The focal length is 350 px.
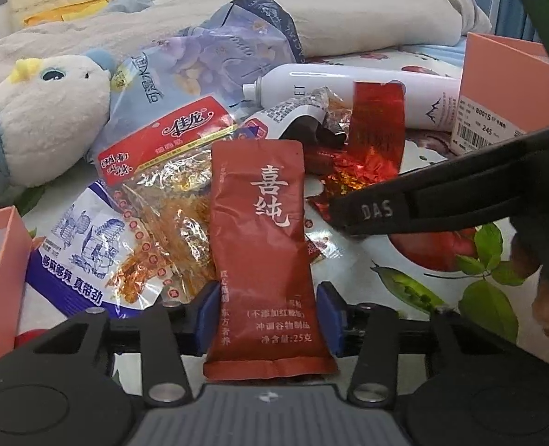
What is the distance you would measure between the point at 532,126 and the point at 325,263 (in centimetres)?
18.9

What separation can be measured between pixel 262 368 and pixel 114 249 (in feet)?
0.361

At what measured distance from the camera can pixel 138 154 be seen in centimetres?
22.7

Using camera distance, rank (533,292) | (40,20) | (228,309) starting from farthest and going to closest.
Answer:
(40,20) > (533,292) > (228,309)

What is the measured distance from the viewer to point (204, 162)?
220 mm

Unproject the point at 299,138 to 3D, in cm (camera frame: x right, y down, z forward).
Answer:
(1.8, -6.1, 24.7)

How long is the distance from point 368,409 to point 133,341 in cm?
6.7

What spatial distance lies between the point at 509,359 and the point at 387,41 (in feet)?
2.059

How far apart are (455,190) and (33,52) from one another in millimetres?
564

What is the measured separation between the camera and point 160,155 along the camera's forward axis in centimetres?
22.6

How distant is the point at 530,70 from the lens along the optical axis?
183 mm

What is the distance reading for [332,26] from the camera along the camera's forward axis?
0.489 metres

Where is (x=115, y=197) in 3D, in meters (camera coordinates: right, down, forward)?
(-0.103, -0.016, 0.208)

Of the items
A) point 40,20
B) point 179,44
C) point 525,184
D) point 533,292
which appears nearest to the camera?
point 525,184

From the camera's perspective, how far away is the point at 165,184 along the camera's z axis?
0.693ft

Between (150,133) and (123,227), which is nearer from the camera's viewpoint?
(123,227)

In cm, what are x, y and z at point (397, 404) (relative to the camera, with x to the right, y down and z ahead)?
(2.4, 3.6, 5.9)

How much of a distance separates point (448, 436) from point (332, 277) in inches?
5.78

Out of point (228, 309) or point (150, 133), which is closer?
point (228, 309)

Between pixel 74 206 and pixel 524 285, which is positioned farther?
pixel 74 206

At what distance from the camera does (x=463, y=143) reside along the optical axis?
281 mm

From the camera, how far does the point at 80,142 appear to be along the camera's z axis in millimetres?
243

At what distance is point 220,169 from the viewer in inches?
7.29
